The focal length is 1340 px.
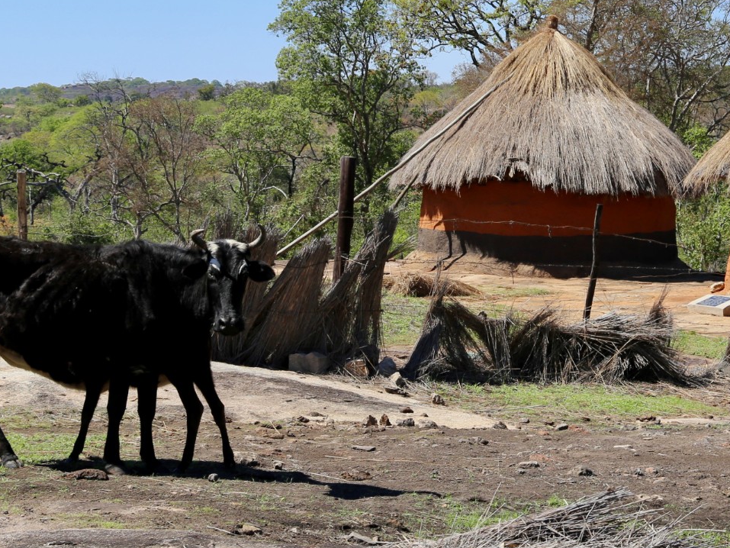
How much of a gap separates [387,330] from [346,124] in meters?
19.2

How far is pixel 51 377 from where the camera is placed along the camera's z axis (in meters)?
7.52

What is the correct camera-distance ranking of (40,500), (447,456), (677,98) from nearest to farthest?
(40,500) < (447,456) < (677,98)

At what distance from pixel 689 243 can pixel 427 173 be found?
6399 mm

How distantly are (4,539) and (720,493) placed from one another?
3.68 m

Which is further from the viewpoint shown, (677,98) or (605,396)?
(677,98)

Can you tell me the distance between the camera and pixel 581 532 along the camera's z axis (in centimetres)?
494

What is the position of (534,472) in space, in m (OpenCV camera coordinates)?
(0.96, 1.12, 7.55)

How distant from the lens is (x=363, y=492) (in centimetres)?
692

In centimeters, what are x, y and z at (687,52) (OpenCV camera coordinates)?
(777, -535, 3157)

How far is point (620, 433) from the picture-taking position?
29.8 feet

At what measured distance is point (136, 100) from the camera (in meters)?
33.0

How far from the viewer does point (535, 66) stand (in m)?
23.6

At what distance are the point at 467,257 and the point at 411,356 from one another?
11860 mm

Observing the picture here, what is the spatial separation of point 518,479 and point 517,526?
7.95 feet

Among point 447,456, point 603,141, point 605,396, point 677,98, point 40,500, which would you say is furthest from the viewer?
point 677,98

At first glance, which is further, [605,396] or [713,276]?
[713,276]

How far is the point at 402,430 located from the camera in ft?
29.9

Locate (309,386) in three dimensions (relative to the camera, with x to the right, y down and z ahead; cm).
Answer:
(-40, 82, 985)

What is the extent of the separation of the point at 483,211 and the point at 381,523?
55.8ft

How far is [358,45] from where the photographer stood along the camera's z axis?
32.0m

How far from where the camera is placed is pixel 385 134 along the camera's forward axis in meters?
33.2

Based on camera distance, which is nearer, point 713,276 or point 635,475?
point 635,475
